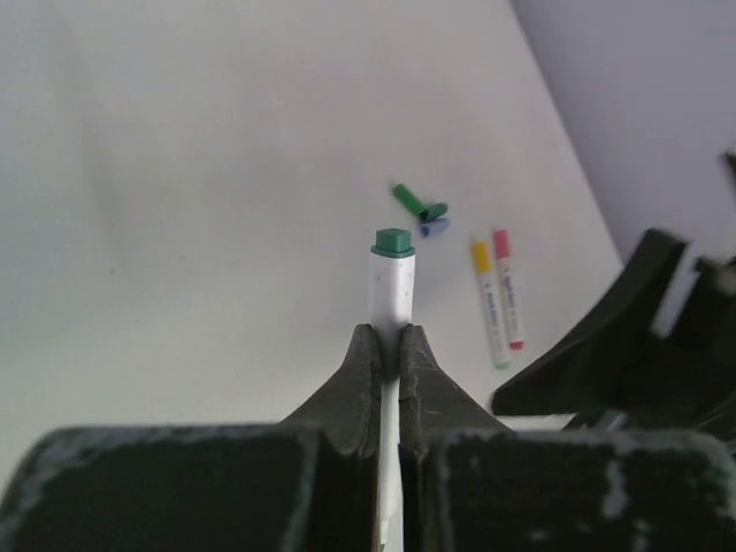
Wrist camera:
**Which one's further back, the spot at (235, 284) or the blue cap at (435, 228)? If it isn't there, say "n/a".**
The blue cap at (435, 228) lies farther out.

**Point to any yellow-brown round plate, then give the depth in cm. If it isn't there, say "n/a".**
n/a

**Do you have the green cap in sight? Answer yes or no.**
yes

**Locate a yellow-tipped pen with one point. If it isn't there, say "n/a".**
(488, 301)

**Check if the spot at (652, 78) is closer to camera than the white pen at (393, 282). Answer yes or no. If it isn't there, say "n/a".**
no

